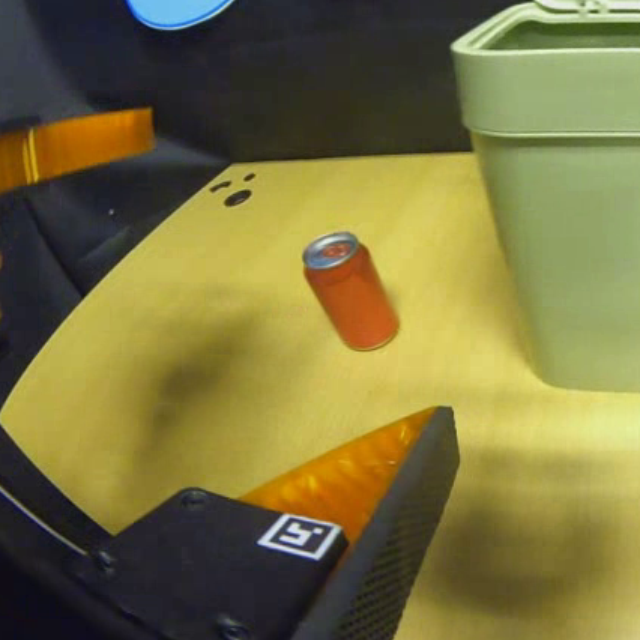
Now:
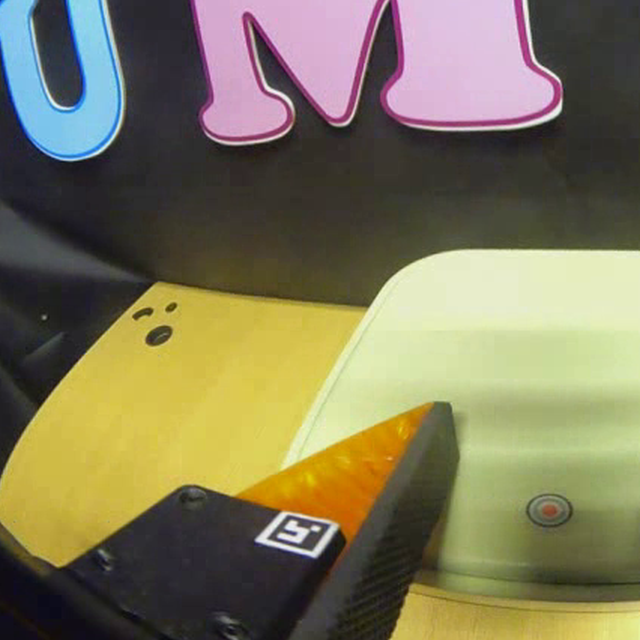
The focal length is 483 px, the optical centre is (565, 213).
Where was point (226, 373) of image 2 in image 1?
[307, 213]
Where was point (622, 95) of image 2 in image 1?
out of view
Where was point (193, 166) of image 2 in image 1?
[307, 18]
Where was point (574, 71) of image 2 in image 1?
out of view
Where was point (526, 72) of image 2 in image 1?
out of view
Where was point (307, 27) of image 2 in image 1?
out of view
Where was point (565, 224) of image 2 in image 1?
hidden
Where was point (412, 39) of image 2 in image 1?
out of view
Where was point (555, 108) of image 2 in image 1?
out of view
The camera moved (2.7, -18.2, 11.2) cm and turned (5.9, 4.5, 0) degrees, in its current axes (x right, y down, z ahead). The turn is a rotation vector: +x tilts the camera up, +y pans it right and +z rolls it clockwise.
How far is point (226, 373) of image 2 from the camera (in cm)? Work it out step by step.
In image 1: (307, 213)
Lens distortion: too large to triangulate
Depth by eye ≈ 50.4 cm
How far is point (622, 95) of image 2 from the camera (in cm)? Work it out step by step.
In image 1: out of view, so can't triangulate
Depth by eye ≈ 36.9 cm
